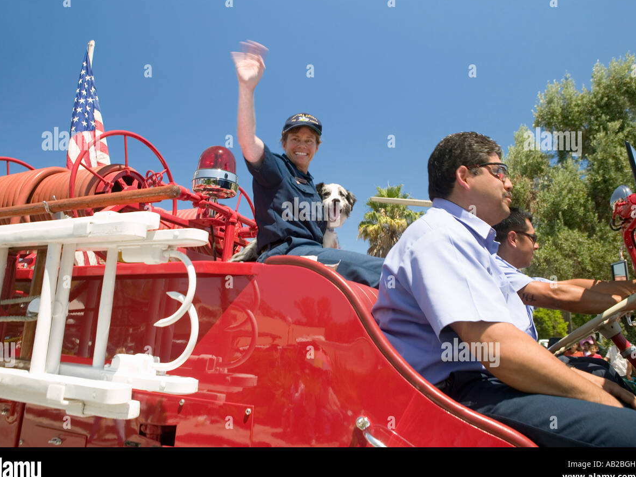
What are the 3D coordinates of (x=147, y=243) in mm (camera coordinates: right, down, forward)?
(-639, 19, 1788)

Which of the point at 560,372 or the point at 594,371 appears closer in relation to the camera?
the point at 560,372

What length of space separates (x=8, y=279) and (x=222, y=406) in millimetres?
1381

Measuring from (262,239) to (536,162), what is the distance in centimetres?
1580

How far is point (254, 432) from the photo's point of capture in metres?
1.80

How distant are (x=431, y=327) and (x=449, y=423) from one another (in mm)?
325

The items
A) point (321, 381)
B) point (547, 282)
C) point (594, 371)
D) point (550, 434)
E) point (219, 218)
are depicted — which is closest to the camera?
point (550, 434)

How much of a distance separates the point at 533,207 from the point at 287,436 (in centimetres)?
1580

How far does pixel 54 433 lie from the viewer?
7.48ft

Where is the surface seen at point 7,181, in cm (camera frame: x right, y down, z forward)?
(-216, -40, 331)

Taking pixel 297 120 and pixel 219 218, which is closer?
pixel 297 120

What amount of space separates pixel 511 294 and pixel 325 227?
1528 mm

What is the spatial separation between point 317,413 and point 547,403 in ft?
2.43

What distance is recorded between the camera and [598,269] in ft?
44.5

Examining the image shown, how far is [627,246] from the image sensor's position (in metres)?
3.25

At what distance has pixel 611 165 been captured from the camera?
14.2m

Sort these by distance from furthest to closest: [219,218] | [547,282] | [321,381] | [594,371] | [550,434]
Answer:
[219,218] → [547,282] → [594,371] → [321,381] → [550,434]

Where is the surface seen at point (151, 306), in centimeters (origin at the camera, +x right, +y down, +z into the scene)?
(-77, 31, 220)

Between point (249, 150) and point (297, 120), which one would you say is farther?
point (297, 120)

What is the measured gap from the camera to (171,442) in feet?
6.69

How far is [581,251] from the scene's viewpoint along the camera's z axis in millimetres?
13755

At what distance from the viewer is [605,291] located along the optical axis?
264cm

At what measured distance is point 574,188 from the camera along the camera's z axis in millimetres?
14645
